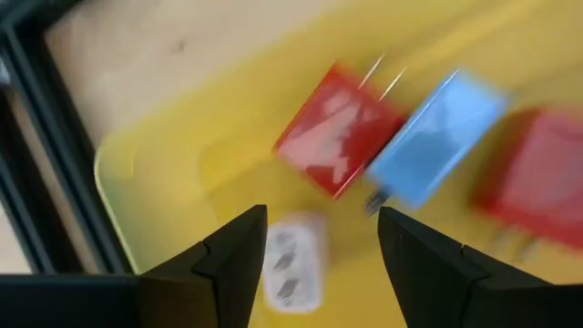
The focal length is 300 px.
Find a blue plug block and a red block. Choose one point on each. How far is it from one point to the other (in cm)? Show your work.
Blue plug block: pixel (444, 128), depth: about 12.1 cm
Red block: pixel (342, 127), depth: about 14.7 cm
Difference in the image plane: about 3.8 cm
Depth difference = 14.7 - 12.1 = 2.6 cm
Straight-line distance = sqrt(difference in the image plane^2 + depth difference^2) = sqrt(3.8^2 + 2.6^2) = 4.6 cm
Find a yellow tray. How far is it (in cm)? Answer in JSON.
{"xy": [187, 168], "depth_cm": 20.0}
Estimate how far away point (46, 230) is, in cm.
21.6
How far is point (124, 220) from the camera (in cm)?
16.4
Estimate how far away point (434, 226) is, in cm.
16.8
